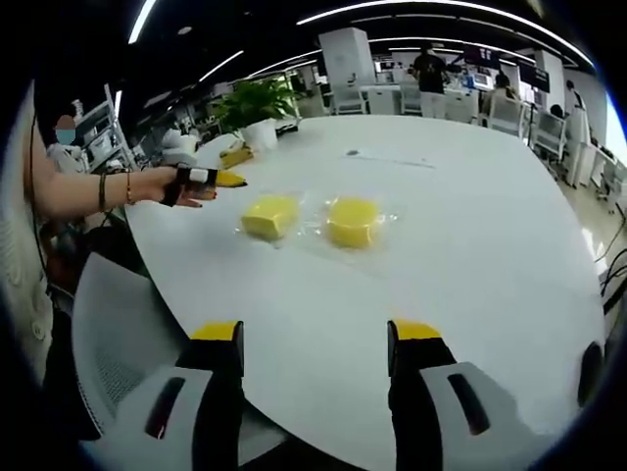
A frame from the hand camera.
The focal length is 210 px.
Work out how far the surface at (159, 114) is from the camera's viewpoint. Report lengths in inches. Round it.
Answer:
Maybe 150 inches.
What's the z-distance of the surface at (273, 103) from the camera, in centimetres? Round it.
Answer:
It's about 71 centimetres away.
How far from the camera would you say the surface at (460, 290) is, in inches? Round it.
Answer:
The depth is 8 inches.
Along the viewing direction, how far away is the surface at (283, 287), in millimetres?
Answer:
Approximately 278 millimetres.
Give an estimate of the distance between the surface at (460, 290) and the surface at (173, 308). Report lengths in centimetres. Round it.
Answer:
44 centimetres or so.
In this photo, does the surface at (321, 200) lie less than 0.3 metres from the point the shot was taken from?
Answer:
No
